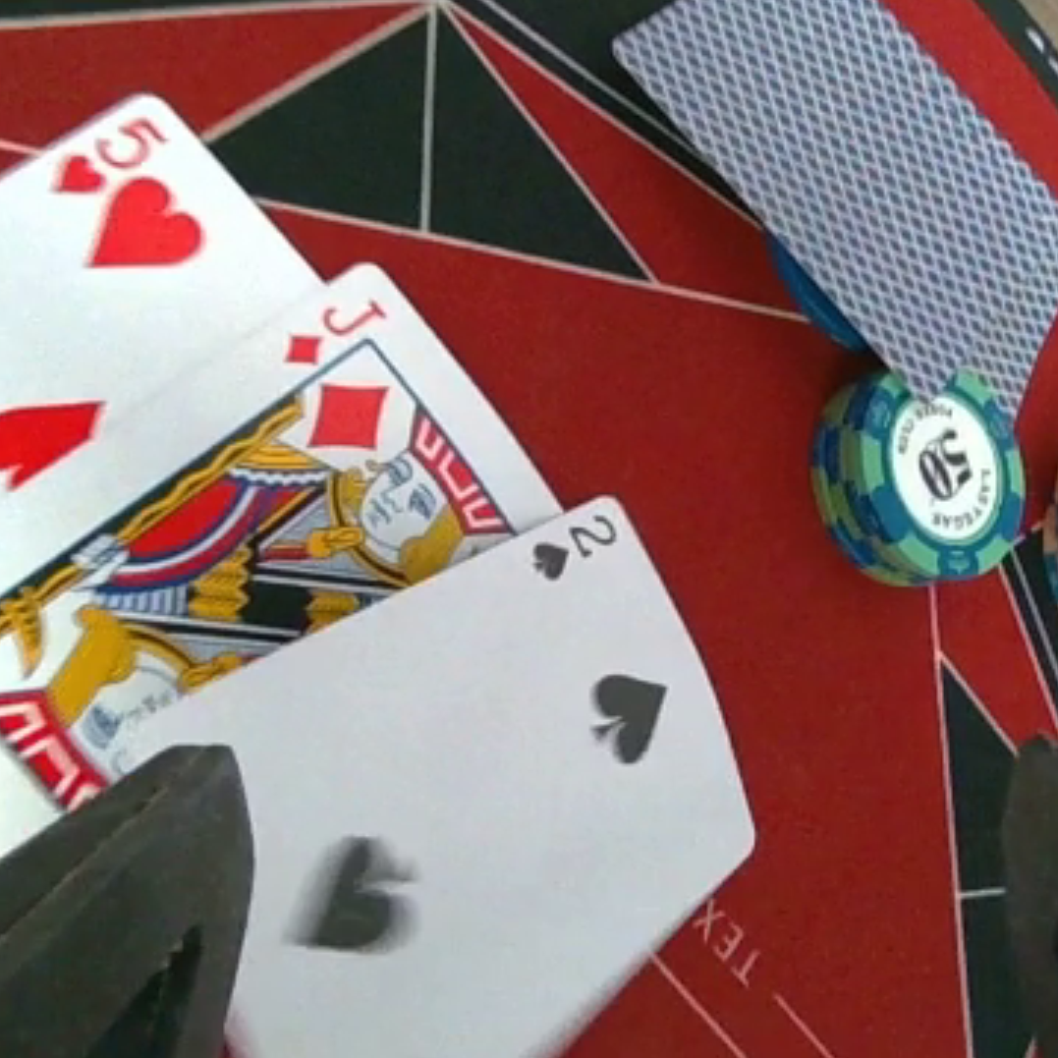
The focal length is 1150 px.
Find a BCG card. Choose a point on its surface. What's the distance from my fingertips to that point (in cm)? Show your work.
Where the fingertips would meet: pixel (626, 812), depth ≈ 9.5 cm
BCG card: pixel (490, 767), depth ≈ 16.0 cm
Ahead = object depth − fingertip depth = 16.0 − 9.5 = 6.5 cm
Right of the fingertips ≈ -1.8 cm
Down from the fingertips ≈ 1.7 cm
Straight-line distance = √(ahead² + right² + down²) = √(6.5² + (-1.8)² + 1.7²) = 7.0 cm
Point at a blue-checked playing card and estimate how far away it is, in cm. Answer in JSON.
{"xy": [785, 72], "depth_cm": 22.0}
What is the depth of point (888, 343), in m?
0.205
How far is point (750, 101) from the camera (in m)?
0.213
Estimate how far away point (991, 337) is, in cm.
23.0
